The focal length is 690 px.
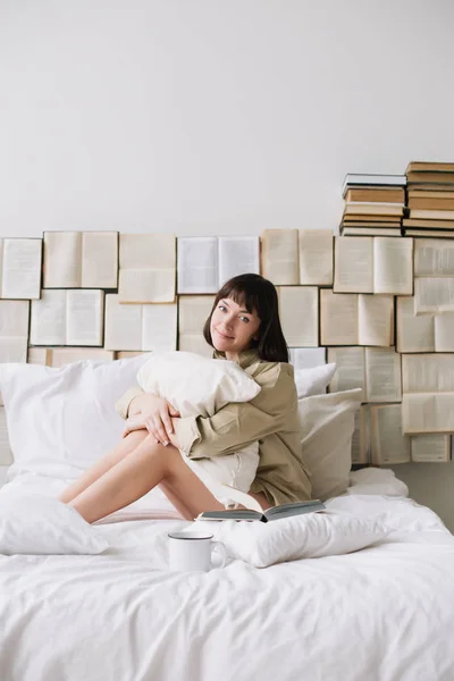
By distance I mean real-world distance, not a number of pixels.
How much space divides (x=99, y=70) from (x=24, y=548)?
6.32 ft

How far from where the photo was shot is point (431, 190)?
2410 mm

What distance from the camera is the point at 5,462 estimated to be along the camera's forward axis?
237 centimetres

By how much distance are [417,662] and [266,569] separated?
31 cm

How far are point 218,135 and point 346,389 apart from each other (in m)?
1.05

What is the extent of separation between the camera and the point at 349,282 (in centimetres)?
241

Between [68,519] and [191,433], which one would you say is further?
[191,433]

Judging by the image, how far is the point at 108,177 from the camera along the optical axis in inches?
100

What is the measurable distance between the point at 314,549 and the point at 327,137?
172cm

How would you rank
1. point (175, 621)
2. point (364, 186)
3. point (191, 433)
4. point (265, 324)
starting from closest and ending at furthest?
point (175, 621)
point (191, 433)
point (265, 324)
point (364, 186)

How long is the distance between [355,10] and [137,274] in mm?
1303

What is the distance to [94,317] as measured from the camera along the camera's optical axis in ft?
7.93

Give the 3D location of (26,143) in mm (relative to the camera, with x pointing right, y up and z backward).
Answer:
(-742, 730, -2562)

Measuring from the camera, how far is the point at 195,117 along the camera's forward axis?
2.57 metres

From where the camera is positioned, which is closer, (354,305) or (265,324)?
(265,324)

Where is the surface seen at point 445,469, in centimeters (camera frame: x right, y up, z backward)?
(79, -47, -251)

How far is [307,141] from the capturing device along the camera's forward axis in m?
2.57

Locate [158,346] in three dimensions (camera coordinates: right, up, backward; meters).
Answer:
(-0.24, -0.02, -2.41)

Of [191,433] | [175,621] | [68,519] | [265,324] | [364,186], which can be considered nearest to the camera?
[175,621]

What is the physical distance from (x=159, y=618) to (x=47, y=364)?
1517 millimetres

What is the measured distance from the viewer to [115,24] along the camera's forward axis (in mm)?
2594

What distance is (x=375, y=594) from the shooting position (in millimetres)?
1076
